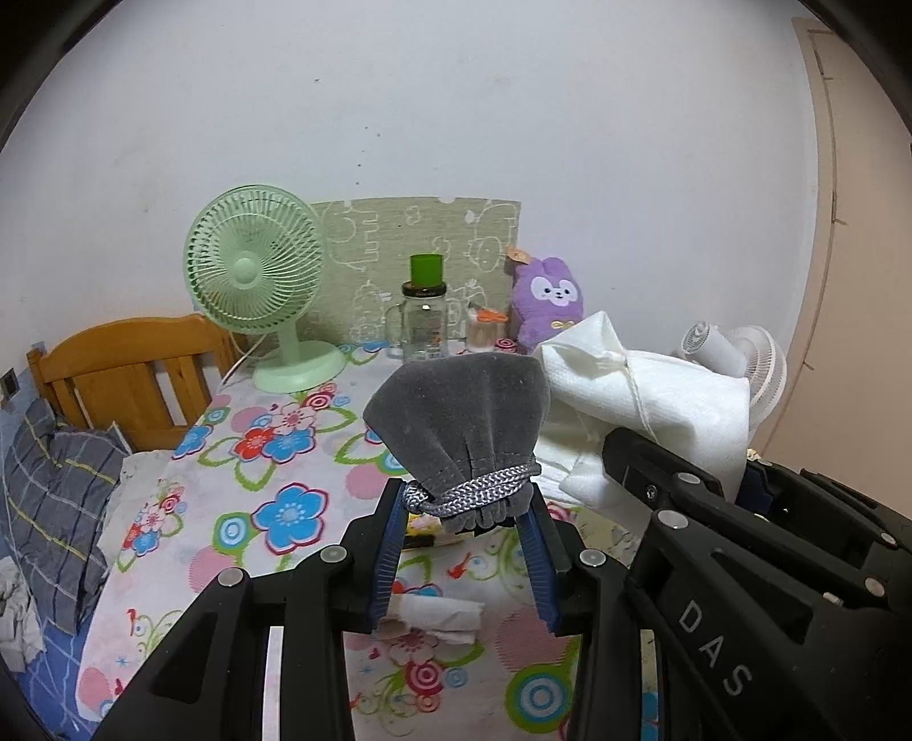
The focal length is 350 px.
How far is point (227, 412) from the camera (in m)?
0.456
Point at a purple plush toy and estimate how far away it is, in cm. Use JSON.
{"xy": [546, 292], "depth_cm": 58.7}
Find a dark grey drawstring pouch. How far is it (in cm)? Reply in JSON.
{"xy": [460, 420], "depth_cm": 9.8}
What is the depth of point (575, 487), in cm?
12.3
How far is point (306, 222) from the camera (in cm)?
37.5
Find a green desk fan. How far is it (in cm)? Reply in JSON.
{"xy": [255, 245], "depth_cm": 35.4}
